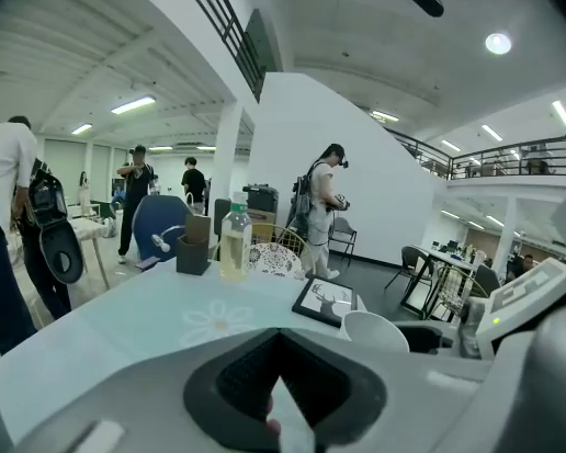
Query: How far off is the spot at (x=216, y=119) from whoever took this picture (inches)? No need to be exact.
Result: 129in
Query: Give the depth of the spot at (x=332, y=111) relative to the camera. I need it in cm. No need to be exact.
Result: 280cm
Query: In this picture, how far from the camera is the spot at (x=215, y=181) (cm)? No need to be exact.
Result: 235cm
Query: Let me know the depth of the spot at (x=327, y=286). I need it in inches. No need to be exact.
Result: 18in
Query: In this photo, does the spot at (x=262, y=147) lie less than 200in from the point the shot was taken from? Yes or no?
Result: Yes
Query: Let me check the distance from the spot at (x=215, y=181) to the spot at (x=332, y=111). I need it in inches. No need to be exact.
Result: 98in
